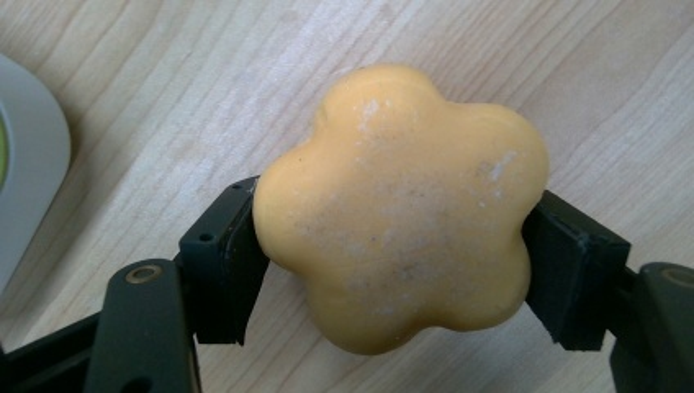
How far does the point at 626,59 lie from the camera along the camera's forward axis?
10.2 cm

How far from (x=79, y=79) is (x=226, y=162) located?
1.99 inches

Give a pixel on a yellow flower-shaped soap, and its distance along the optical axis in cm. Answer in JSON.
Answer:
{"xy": [410, 246], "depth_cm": 7.1}

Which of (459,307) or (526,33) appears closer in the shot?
(459,307)

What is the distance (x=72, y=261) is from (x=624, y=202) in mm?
178

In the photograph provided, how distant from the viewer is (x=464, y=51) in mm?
103

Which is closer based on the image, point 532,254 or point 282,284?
point 532,254

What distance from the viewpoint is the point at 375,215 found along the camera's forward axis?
0.228 feet

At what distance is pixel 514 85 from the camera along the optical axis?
0.10 metres

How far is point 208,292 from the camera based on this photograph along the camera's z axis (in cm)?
7.0

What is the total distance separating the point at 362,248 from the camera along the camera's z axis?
0.07 metres

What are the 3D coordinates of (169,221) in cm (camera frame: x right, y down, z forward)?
(-5.6, 0.8, 11.3)

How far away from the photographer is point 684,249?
11.2cm

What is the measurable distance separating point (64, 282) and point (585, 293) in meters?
0.15

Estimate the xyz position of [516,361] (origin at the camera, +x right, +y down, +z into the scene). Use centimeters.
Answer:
(5.8, 5.6, 12.0)

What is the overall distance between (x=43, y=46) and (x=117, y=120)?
0.03 meters

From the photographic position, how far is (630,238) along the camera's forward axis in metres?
0.11
